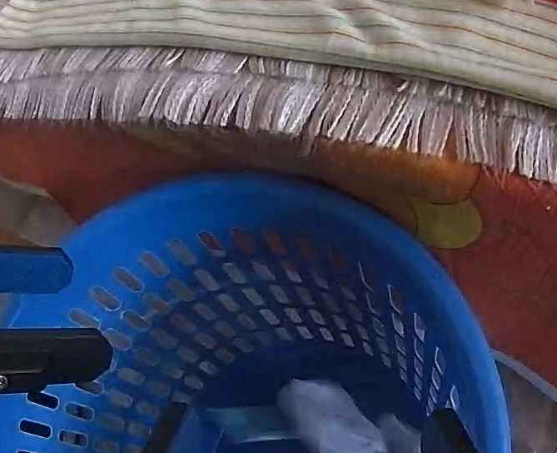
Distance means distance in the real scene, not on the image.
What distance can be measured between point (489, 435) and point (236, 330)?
0.766ft

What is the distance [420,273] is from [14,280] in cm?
15.2

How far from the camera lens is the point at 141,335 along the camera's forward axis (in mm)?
312

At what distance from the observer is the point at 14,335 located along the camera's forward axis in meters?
0.133

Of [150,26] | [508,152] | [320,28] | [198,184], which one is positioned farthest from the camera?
[198,184]

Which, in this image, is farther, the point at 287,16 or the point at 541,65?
the point at 287,16

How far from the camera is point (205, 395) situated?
0.390 meters

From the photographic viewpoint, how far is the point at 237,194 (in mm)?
229

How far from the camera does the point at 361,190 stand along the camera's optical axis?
0.617ft

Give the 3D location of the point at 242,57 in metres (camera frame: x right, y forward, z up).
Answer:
(-0.014, 0.189, 0.065)

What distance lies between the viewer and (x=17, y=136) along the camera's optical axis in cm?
26.1

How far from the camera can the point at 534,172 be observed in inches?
5.43

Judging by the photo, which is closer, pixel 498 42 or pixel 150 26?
pixel 498 42

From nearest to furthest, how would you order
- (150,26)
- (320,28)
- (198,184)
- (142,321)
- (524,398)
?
(320,28), (150,26), (198,184), (142,321), (524,398)

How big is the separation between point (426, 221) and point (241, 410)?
25.2 centimetres

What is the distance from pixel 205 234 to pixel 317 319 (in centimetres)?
11.4

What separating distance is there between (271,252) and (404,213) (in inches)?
4.04

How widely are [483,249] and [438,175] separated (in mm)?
43

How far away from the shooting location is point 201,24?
200 millimetres

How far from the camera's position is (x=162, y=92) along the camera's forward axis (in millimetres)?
196

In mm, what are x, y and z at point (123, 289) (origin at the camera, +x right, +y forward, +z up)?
(-88, 280, -34)

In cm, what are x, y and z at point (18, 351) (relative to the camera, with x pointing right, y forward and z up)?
(-7.4, 13.0, -3.4)

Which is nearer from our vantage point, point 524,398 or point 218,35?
point 218,35
